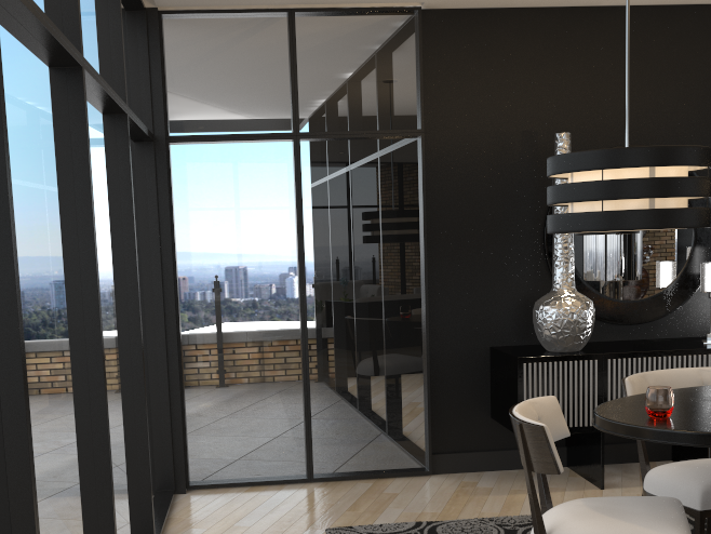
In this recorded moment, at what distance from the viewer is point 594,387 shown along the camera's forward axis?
5246 millimetres

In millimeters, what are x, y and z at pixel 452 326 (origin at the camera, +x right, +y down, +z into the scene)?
(581, 362, 5752)

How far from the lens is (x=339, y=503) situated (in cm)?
514

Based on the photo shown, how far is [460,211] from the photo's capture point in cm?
575

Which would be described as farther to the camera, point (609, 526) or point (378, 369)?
point (378, 369)

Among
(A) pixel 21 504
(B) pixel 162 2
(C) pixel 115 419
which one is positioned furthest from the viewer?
(B) pixel 162 2

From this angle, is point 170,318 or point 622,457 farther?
point 622,457

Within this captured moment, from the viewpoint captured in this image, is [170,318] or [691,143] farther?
[691,143]

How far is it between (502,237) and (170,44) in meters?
2.22

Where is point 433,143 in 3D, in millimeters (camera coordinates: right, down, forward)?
(456, -715, 5718)

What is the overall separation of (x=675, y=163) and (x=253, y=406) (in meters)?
3.19

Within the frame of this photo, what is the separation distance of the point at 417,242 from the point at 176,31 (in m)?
1.82

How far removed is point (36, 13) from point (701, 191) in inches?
82.1

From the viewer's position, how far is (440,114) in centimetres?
572

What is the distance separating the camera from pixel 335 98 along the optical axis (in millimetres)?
5637

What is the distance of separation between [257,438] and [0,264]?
12.0 feet

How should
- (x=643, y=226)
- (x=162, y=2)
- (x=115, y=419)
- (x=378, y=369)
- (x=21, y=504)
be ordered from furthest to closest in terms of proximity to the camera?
(x=378, y=369) > (x=162, y=2) > (x=115, y=419) > (x=643, y=226) > (x=21, y=504)

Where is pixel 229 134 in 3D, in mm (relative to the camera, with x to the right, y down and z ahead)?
(-715, -744, 5509)

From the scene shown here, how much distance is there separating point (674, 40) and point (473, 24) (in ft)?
3.97

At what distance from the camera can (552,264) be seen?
17.9ft

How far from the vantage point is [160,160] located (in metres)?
5.40

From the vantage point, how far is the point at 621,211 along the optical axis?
3.11 m

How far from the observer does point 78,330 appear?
3.09 metres
